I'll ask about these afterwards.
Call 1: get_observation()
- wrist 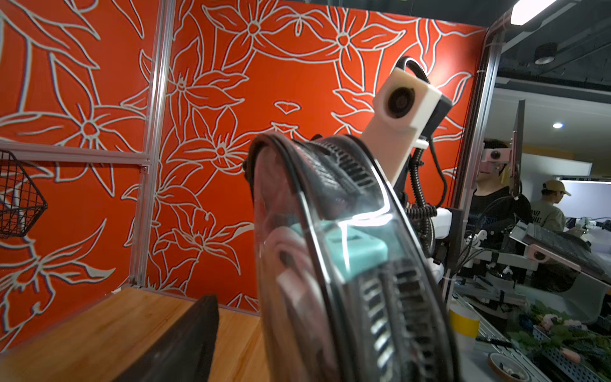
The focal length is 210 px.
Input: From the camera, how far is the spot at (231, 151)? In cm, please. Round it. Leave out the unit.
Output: 73
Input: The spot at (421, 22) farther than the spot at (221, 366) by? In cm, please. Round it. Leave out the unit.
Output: 18
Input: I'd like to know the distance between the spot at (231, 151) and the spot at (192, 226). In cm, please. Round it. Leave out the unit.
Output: 28
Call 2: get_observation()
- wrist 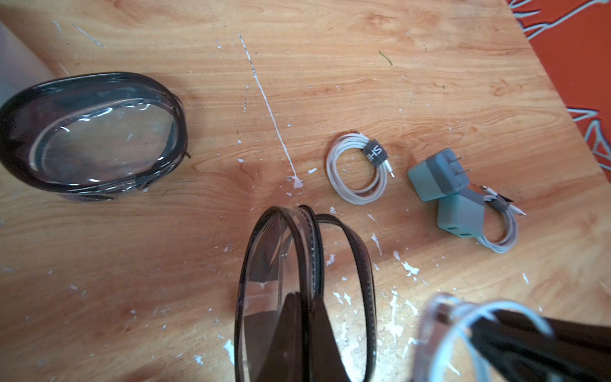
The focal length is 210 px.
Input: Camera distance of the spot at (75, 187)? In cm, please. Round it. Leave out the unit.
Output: 14
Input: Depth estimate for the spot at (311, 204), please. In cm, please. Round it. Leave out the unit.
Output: 21
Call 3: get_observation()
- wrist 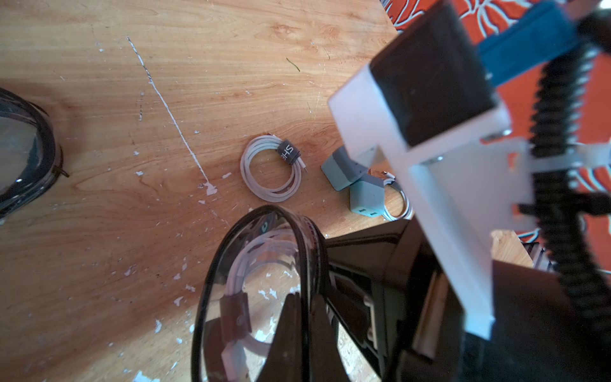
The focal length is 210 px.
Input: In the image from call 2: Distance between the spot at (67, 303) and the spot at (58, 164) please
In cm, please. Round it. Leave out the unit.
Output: 10
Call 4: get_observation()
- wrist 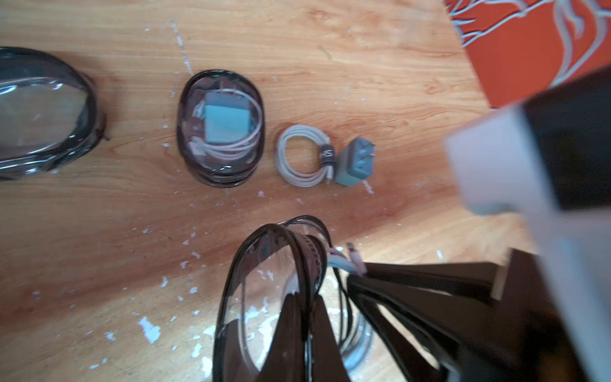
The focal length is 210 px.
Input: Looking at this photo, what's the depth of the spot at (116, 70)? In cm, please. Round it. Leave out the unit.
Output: 21
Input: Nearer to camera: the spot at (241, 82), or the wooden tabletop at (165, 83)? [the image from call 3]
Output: wooden tabletop at (165, 83)
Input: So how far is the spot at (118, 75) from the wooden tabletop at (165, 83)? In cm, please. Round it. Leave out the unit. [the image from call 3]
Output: 4
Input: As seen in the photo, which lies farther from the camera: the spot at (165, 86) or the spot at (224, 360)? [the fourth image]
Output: spot at (165, 86)
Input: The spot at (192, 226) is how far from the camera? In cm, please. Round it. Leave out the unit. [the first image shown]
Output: 75
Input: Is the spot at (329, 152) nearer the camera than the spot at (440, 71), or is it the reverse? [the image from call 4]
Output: spot at (329, 152)
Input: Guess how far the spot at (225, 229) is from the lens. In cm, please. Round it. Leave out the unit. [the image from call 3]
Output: 20
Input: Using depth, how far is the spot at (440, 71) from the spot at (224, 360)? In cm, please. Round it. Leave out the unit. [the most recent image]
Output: 52
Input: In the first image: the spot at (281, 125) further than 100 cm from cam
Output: No.
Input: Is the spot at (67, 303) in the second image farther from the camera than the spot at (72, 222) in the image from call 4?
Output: No.
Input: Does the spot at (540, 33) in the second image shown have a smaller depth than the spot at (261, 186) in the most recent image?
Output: No.
